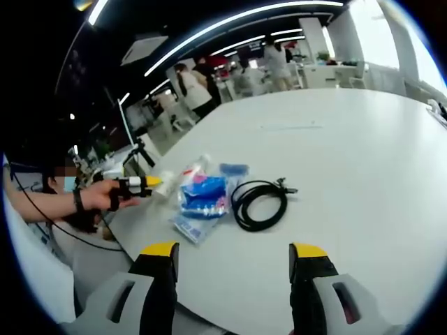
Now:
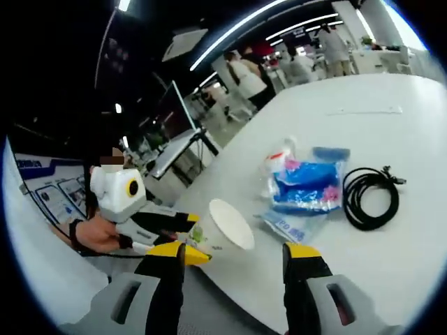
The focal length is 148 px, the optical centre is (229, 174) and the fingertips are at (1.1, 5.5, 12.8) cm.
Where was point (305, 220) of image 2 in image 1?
[202, 223]
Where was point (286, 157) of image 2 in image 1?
[196, 172]
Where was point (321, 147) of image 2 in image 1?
[225, 163]
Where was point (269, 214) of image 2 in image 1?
[177, 218]
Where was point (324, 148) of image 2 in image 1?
[227, 164]
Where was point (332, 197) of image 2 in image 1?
[223, 204]
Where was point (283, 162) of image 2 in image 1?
[191, 177]
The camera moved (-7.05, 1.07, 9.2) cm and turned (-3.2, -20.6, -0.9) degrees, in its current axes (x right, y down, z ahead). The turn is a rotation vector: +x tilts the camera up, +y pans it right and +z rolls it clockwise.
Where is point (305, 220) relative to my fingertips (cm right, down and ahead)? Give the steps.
Match in image 1: (202, 223)
Lens distortion: too large to triangulate
Estimated depth ≈ 20.7 cm
Right of the camera ≈ 12.1 cm
Down from the camera ≈ 7.5 cm
Offset = (right, down, depth) - fingertips = (12.1, 7.5, 20.7) - (1.1, 5.5, 12.8) = (11.0, 2.0, 7.9) cm
If I closed now, would that point be between the fingertips? no
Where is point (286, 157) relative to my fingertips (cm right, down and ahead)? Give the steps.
Match in image 1: (196, 172)
Lens distortion: too large to triangulate
Estimated depth ≈ 30.1 cm
Right of the camera ≈ 12.2 cm
Down from the camera ≈ -3.6 cm
Offset = (right, down, depth) - fingertips = (12.2, -3.6, 30.1) - (1.1, 5.5, 12.8) = (11.1, -9.1, 17.3) cm
If I closed now, would that point be between the fingertips? no
